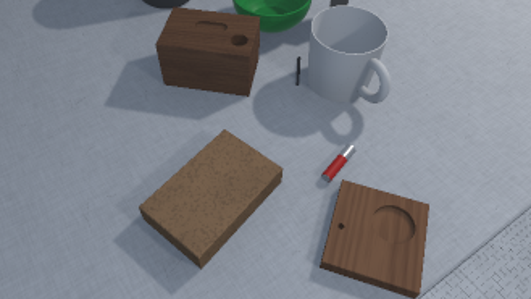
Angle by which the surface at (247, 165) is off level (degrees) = 0
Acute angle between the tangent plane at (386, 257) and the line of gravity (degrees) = 90
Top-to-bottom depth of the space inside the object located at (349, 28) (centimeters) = 7
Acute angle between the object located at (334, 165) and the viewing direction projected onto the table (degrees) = 36
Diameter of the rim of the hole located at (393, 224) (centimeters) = 4
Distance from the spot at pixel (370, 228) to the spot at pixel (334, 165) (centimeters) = 7
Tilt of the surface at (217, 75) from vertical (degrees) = 0
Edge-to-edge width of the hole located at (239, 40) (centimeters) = 2
